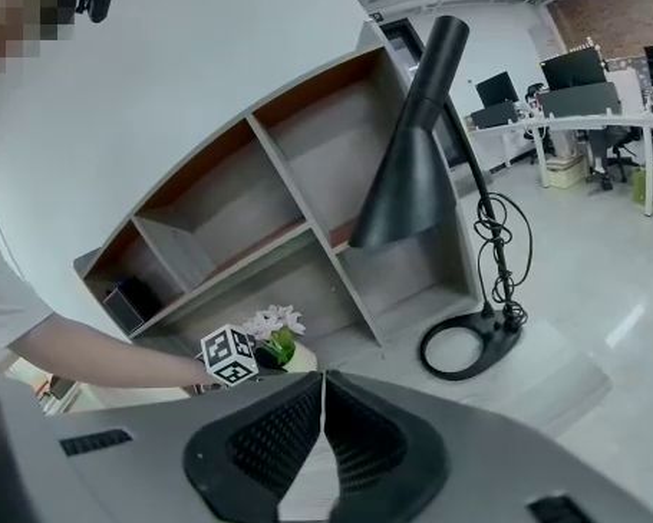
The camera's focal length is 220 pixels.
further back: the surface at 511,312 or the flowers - the flowers
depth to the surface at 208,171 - 18 inches
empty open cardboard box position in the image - not found
